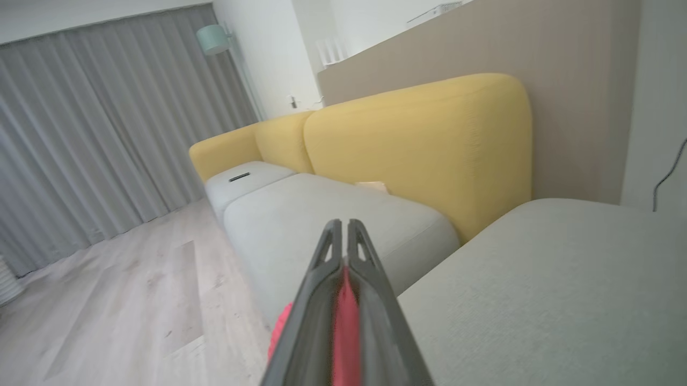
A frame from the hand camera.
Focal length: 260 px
**Question:** How far is the surface at x=607, y=138 to the surface at x=83, y=143? Give it in m. Format: JSON
**Answer:** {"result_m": 3.97}

**Question:** When you look at this photo, can you tell me which of the two, the surface at x=249, y=182 or the surface at x=83, y=143, is positioned farther away from the camera that took it? Format: JSON
**Answer:** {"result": "surface at x=83, y=143"}

**Question:** Looking at this photo, what's the depth of the surface at x=449, y=89? Give it in m. Format: JSON
**Answer:** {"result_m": 0.73}

